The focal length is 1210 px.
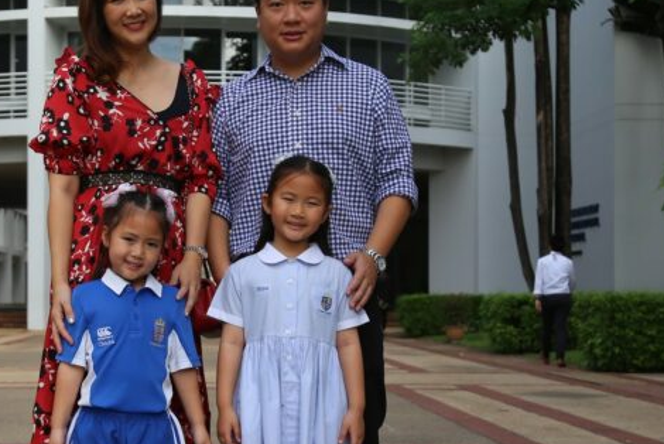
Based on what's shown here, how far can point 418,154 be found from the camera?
33.7 meters

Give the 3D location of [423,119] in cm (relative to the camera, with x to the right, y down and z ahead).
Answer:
(233, -265, 3230)

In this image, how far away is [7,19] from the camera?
30.2m

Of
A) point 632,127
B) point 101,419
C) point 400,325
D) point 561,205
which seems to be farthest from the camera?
point 400,325

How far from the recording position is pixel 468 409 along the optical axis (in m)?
10.8

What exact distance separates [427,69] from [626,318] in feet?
19.5

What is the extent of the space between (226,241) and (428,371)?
42.2 feet

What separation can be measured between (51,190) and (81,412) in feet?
2.25

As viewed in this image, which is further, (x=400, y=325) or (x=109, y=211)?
(x=400, y=325)

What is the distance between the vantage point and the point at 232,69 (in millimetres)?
31686

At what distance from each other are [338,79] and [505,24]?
14588 millimetres

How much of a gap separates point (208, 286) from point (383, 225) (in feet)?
1.80

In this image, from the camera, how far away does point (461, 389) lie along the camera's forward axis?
12972 millimetres

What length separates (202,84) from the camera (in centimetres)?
370

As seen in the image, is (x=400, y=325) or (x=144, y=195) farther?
(x=400, y=325)

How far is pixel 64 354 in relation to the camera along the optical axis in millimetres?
3329

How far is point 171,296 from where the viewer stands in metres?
3.42

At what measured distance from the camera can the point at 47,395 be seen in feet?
11.4

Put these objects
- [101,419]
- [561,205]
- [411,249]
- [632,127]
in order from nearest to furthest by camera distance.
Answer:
[101,419]
[561,205]
[632,127]
[411,249]

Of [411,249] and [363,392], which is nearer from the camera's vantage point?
[363,392]

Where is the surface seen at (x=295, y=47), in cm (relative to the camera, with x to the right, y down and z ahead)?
(-11, -51, 362)

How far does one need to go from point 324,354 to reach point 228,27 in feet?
95.6

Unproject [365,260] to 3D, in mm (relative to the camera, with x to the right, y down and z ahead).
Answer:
(92, 111, 3475)
